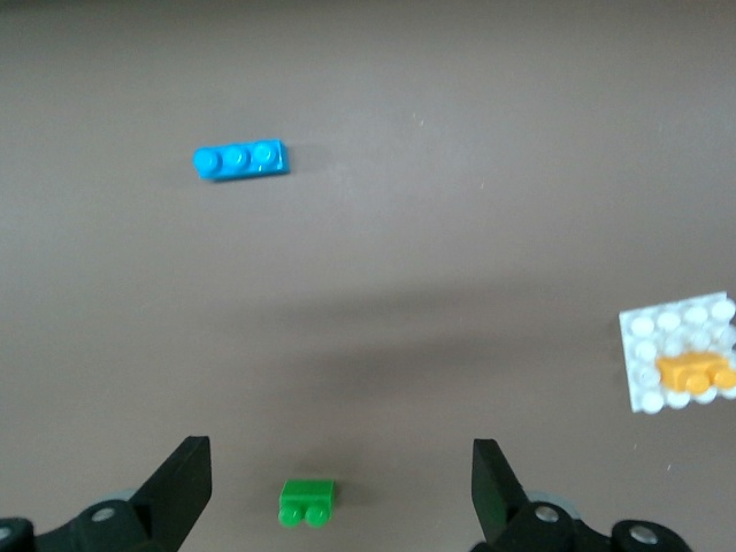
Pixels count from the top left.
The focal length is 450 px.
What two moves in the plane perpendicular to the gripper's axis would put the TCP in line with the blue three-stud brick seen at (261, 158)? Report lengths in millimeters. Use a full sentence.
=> The sideways and vertical offset from the gripper's axis to the blue three-stud brick seen at (261, 158) is 107 mm to the left and 165 mm up.
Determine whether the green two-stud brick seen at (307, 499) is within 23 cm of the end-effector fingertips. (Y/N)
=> N
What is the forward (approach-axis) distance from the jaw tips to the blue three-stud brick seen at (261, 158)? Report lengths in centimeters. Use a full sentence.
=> Depth-wise, along the approach, the blue three-stud brick seen at (261, 158) lies in front of the fingers by 32.3 cm.
